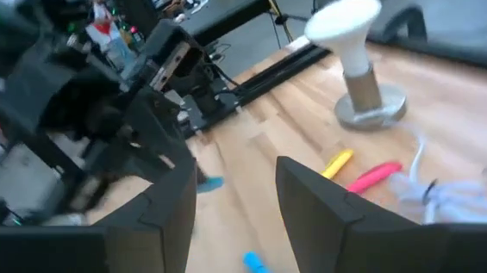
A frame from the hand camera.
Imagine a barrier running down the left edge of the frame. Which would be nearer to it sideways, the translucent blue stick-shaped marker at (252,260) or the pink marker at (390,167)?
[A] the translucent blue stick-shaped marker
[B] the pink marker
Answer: [A] the translucent blue stick-shaped marker
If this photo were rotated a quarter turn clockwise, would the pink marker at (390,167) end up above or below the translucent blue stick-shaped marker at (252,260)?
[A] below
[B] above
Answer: [A] below
